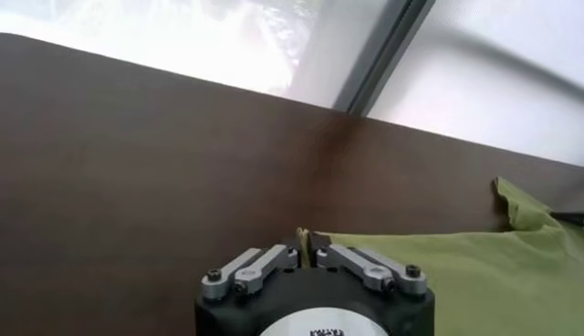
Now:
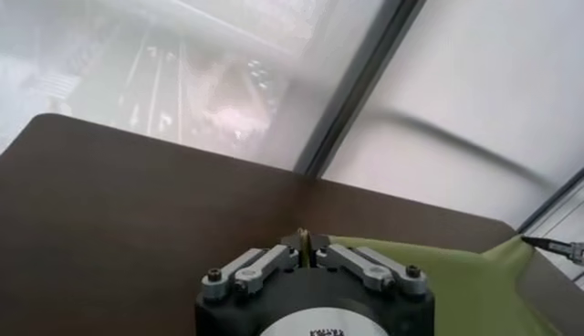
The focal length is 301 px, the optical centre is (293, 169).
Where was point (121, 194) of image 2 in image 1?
[105, 141]
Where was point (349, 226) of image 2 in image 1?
[417, 177]
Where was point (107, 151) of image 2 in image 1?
[87, 83]
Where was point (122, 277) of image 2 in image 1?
[102, 266]
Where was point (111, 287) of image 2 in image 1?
[83, 284]
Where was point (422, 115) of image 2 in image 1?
[493, 36]
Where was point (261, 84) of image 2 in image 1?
out of view
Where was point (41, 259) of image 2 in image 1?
out of view
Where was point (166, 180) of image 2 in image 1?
[171, 120]
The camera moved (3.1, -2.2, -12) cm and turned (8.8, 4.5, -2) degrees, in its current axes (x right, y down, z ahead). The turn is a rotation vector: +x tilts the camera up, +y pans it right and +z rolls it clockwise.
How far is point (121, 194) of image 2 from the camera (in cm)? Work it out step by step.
Same point in image 1: (105, 141)
Lens distortion: small
With the camera's turn undone = (105, 141) rotated by (-8.8, -4.5, 2) degrees = (72, 180)
Parallax in x = 72 − 121 = -49 px
Pixels from centre = 72 − 293 = -221 px
Depth = (focal length × move right − pixels from centre × move ahead) ÷ parallax = (301 × 3.1 − (-221) × (-12)) ÷ (-49) = (933.1 − 2652) ÷ (-49) = -1718.9 ÷ (-49) = 35.1 cm
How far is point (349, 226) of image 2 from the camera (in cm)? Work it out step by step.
Same point in image 1: (417, 177)
Lens distortion: small
With the camera's turn undone = (417, 177) rotated by (-8.8, -4.5, 2) degrees = (391, 227)
Parallax in x = 391 − 349 = 42 px
Pixels from centre = 391 − 293 = 98 px
Depth = (focal length × move right − pixels from centre × move ahead) ÷ parallax = (301 × 3.1 − 98 × (-12)) ÷ 42 = (933.1 − (-1176)) ÷ 42 = 2109.1 ÷ 42 = 50.2 cm
